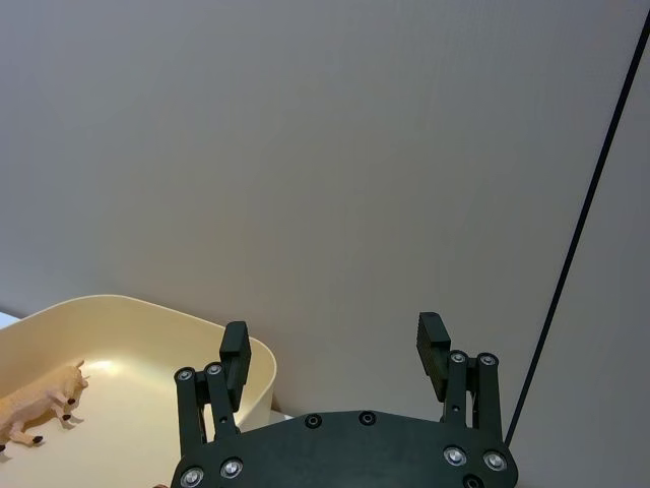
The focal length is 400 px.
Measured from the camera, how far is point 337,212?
34.0 centimetres

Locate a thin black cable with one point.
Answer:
(579, 234)

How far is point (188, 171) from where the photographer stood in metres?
0.374

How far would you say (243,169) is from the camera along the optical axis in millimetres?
356

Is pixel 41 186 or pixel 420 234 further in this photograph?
pixel 41 186

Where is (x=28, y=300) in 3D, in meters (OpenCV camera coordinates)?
(-0.379, 0.072, 0.502)

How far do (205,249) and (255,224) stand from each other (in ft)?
0.211

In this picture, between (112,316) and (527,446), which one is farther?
(112,316)

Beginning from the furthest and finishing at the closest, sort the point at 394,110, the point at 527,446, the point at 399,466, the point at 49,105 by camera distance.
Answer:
the point at 49,105 > the point at 527,446 > the point at 394,110 > the point at 399,466

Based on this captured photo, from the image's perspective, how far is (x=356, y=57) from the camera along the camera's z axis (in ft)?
0.962

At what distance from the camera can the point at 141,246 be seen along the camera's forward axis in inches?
16.47

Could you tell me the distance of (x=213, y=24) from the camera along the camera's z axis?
31.9 cm

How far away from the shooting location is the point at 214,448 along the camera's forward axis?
0.108m

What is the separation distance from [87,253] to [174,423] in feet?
0.709

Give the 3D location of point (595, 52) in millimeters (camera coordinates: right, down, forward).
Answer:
(169, -120, 248)

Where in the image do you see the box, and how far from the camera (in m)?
(133,329), 0.416 m

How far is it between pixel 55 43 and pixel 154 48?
0.374 feet

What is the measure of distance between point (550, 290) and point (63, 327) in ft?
1.484

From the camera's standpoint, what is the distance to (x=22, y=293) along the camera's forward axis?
501 mm
